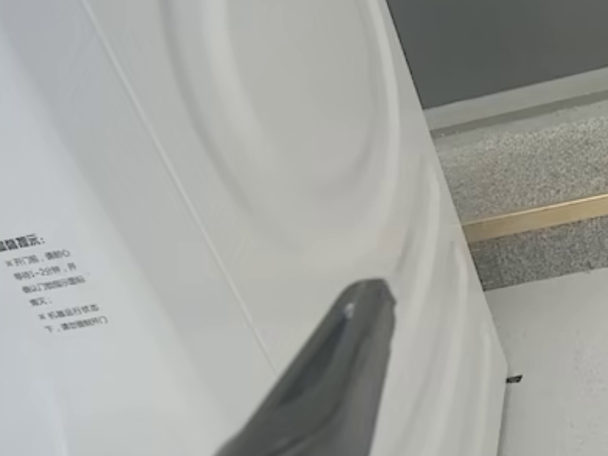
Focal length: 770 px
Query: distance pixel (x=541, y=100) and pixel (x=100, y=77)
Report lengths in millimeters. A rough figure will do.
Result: 914mm
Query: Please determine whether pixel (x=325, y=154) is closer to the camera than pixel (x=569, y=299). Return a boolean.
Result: true
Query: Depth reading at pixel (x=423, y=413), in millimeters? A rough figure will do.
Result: 603mm
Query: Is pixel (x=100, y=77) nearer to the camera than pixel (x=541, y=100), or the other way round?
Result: pixel (x=100, y=77)
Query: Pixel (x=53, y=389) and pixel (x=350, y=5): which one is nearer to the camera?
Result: pixel (x=53, y=389)
